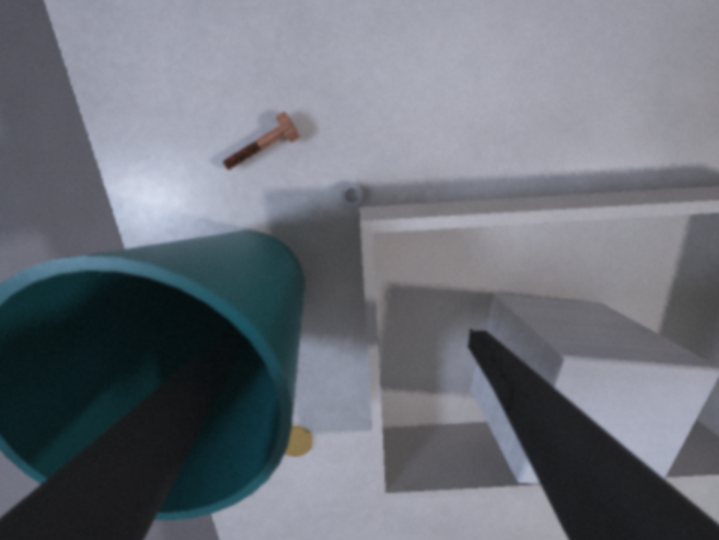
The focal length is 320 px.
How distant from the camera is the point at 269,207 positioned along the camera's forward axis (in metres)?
0.154

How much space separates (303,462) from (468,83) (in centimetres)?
23.0

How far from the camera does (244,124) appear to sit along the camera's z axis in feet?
0.468

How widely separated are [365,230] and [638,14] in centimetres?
14.6

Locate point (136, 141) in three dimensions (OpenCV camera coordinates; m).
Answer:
(-0.100, -0.058, 0.145)

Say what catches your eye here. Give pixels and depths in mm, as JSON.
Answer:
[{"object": "cup", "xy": [133, 341], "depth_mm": 119}, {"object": "bolt", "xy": [264, 141], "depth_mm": 137}, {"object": "tray", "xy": [558, 261], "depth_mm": 159}, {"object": "nut", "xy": [344, 196], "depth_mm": 147}, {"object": "coin", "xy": [299, 442], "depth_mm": 195}, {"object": "block", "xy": [599, 376], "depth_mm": 110}]

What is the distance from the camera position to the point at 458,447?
6.83 inches

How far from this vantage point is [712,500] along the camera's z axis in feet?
0.704

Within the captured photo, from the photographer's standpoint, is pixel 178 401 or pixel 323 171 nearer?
pixel 178 401

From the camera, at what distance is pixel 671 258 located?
15.9 centimetres

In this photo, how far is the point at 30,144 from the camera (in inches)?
16.28

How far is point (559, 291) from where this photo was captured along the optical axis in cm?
16.4

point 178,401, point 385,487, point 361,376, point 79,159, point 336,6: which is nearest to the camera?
point 178,401

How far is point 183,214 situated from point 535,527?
0.305 m

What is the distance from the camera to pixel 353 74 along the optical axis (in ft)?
0.449

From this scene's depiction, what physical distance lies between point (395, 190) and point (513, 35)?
3.09 inches

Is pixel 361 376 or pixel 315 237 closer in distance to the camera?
pixel 315 237

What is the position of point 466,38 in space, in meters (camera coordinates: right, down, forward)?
(0.045, -0.096, 0.133)
